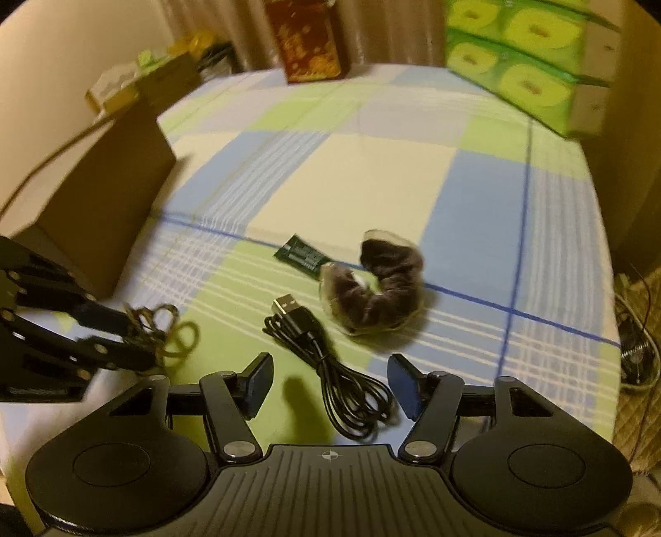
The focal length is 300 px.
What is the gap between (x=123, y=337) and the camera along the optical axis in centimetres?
17.9

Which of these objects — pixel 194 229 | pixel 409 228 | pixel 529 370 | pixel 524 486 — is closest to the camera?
pixel 524 486

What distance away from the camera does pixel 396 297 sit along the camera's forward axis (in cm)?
16.3

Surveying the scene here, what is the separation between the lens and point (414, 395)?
9.8cm

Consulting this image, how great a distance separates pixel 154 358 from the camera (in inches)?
6.96

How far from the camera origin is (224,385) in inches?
3.43

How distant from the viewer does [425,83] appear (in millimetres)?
383

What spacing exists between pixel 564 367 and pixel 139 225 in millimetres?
418

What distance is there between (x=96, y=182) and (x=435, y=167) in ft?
1.09

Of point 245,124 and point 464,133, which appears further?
point 245,124

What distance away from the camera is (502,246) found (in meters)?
0.20

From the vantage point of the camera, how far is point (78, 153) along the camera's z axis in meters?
0.34

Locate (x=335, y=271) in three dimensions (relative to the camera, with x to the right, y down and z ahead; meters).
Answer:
(0.004, -0.008, 0.166)

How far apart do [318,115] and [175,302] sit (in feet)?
0.97

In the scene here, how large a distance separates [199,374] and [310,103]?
1.280ft

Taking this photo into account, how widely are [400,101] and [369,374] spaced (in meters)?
0.35

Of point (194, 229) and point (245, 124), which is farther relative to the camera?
point (245, 124)

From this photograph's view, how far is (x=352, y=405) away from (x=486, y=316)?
100mm

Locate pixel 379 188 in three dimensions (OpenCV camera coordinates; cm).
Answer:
(4.4, -8.5, 25.9)

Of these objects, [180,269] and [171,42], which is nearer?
[180,269]

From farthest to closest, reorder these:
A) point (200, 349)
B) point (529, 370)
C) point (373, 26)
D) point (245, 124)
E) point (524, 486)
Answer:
point (373, 26) > point (245, 124) > point (200, 349) > point (529, 370) > point (524, 486)

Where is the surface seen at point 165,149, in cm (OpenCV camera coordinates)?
(-22.5, -18.9, 35.4)

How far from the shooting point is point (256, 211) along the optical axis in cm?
27.5
